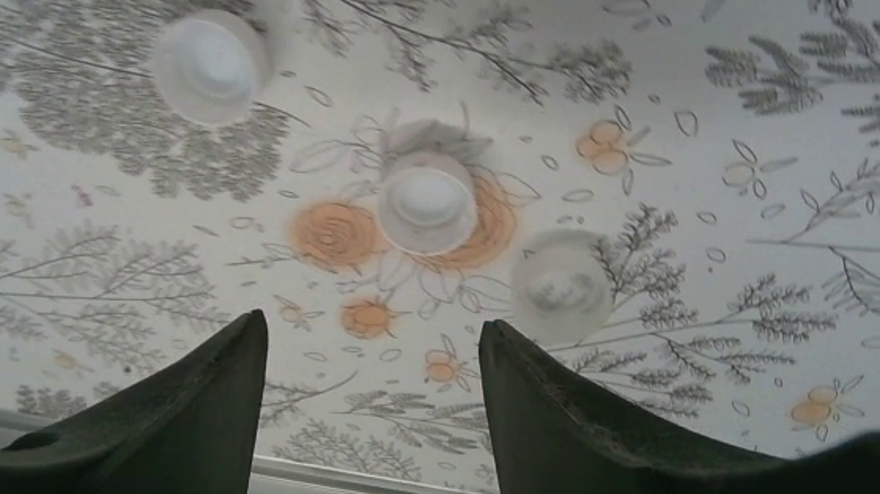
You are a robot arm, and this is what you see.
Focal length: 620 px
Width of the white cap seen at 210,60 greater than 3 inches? No
